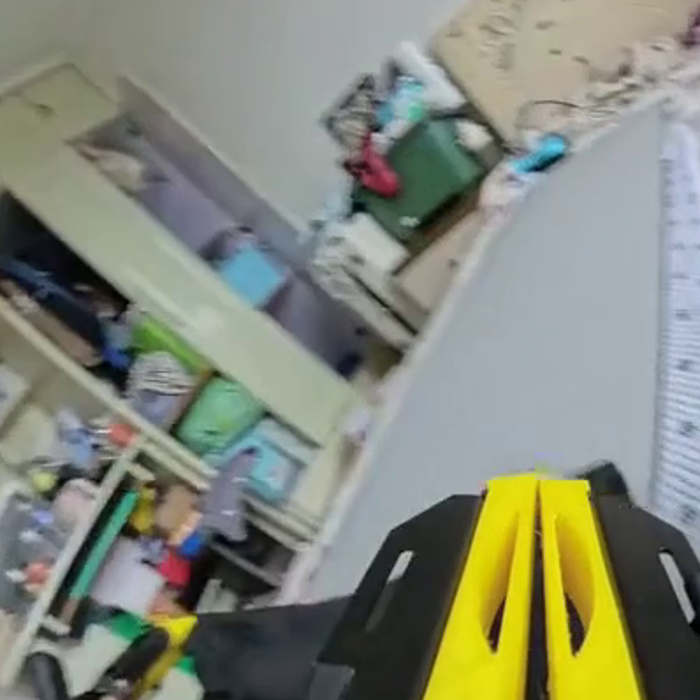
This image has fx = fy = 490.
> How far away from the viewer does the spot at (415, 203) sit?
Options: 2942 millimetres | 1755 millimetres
2942 millimetres
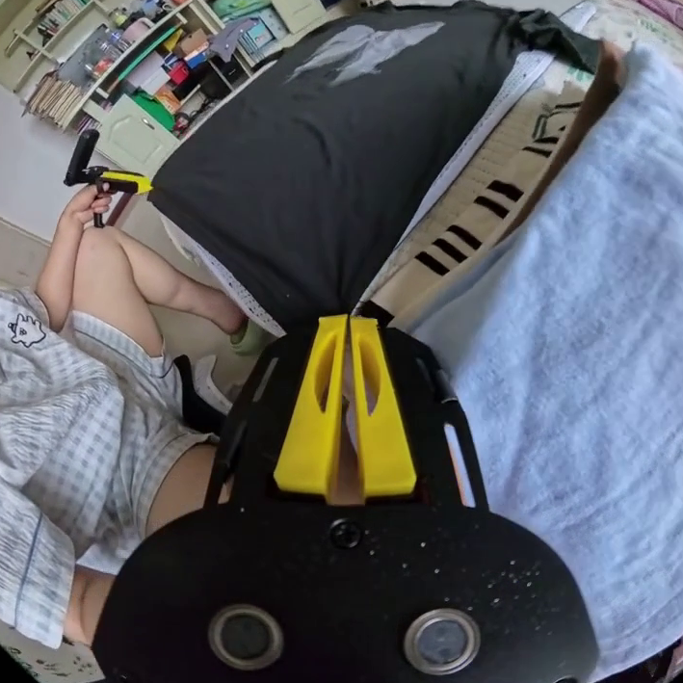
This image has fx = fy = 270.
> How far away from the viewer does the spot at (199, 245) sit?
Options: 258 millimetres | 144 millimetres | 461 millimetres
461 millimetres
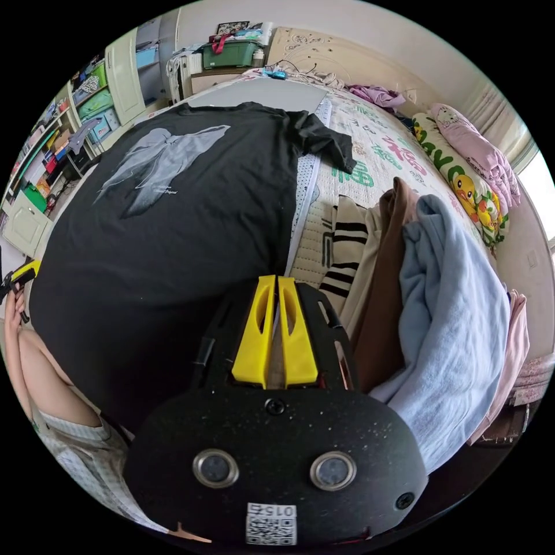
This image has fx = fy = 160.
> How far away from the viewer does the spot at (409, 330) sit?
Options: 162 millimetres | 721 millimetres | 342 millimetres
162 millimetres
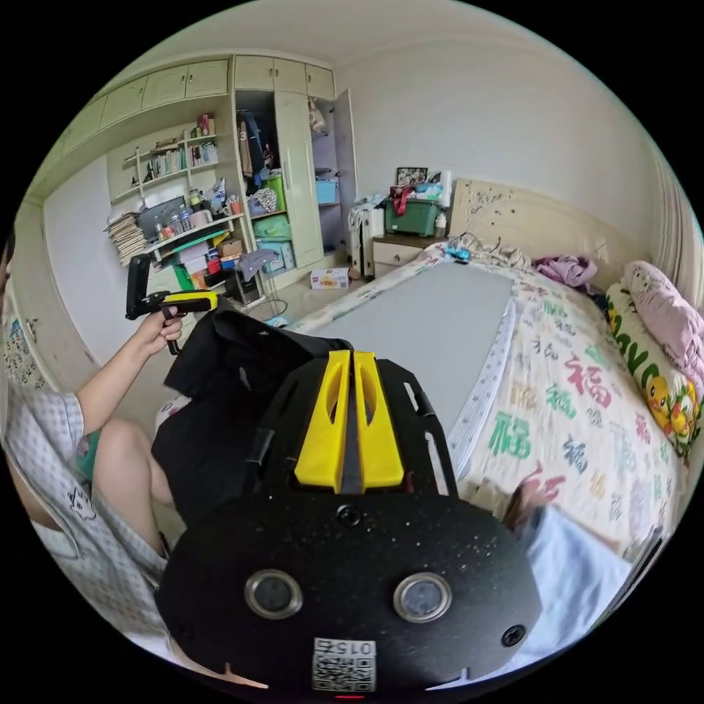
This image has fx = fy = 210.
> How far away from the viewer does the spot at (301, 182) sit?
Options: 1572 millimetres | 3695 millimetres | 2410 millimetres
2410 millimetres
